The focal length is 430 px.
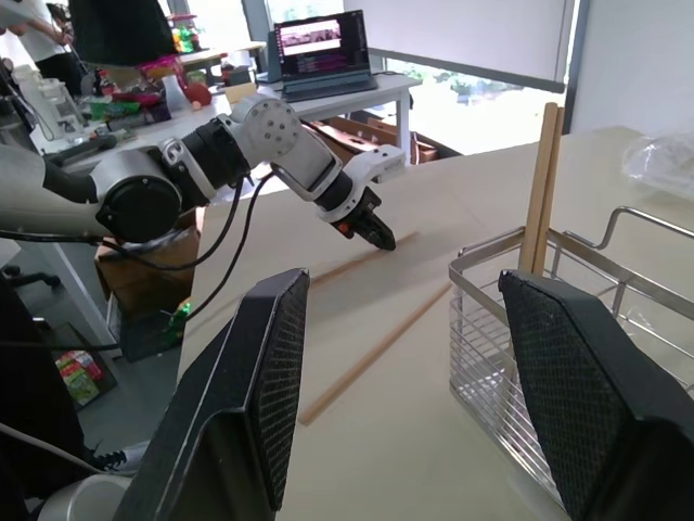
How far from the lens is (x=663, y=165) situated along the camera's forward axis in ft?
1.89

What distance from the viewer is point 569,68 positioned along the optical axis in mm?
1055

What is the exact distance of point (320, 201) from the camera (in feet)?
1.55

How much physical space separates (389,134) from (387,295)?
1.48 meters

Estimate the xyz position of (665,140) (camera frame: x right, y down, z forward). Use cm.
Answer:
(46.1, -17.1, 60.3)

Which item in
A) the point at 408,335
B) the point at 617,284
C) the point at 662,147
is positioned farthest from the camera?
the point at 662,147

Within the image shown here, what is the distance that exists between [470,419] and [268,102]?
1.054ft

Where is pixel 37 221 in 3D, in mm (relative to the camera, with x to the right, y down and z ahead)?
(-238, -30, 332)

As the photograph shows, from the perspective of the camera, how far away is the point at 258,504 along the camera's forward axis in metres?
0.07

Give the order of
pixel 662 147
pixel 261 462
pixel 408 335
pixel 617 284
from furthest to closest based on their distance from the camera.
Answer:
pixel 662 147 → pixel 408 335 → pixel 617 284 → pixel 261 462

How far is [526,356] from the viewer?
87mm

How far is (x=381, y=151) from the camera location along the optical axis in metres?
0.53

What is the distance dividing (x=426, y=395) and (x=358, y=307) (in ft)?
0.43

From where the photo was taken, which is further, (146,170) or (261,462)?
(146,170)

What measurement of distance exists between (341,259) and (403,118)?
45.90 inches

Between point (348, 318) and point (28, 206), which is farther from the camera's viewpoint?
point (348, 318)

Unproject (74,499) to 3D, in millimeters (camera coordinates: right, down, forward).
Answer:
(-248, 223, 394)

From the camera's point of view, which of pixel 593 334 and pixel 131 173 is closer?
pixel 593 334

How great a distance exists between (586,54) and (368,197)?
85.1 cm

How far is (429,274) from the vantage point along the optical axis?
0.50 metres

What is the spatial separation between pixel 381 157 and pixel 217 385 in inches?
18.83

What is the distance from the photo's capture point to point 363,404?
0.37m

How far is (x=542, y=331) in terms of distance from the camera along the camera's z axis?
8.0 cm
